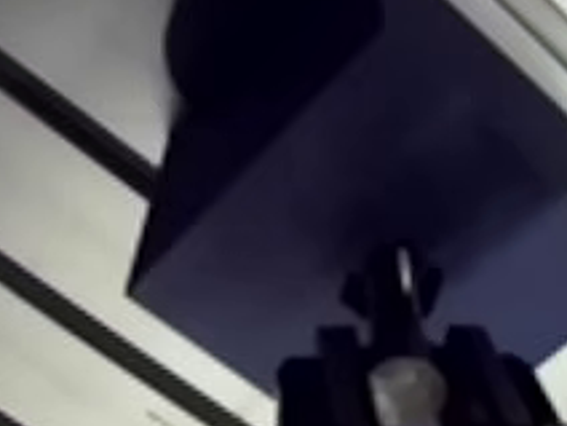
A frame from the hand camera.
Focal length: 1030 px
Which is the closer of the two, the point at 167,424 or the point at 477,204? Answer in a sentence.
The point at 477,204 is closer to the camera.
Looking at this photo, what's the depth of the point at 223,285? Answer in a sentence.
I'd estimate 19.8 cm.
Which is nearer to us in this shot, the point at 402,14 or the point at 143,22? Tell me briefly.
The point at 402,14, I think.
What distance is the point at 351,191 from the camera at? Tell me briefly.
Approximately 18.8 cm.
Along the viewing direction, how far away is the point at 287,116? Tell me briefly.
18.7 cm.
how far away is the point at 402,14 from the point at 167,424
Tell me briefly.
Around 16.8 cm.
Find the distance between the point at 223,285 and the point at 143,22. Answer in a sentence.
They're about 8.1 cm apart.
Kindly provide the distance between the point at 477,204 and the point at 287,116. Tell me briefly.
Estimated: 3.9 cm.
